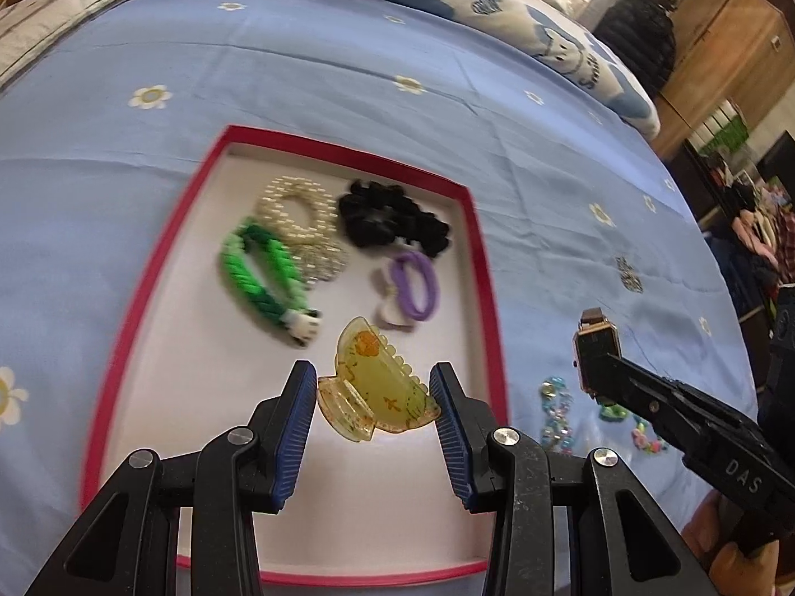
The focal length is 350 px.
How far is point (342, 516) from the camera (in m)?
0.151
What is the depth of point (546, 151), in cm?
45.2
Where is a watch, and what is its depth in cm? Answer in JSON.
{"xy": [597, 349], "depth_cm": 14.4}
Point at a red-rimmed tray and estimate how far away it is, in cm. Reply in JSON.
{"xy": [482, 274], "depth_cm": 24.4}
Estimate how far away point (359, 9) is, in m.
0.539
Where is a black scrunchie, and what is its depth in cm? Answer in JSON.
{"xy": [391, 218], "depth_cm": 24.9}
